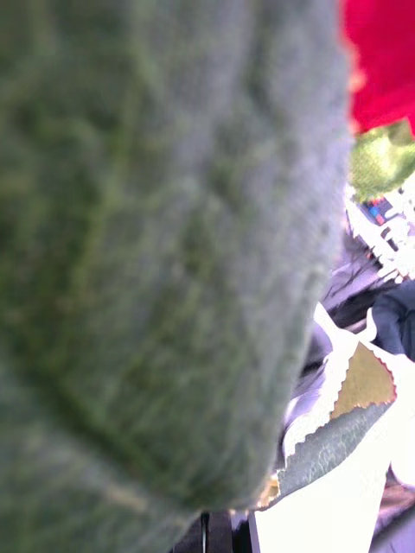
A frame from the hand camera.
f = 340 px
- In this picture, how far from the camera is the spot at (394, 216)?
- 278 cm
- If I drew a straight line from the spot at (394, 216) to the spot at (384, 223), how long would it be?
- 10 cm
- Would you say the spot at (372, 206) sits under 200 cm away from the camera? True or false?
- false
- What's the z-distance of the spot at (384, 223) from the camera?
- 279 cm
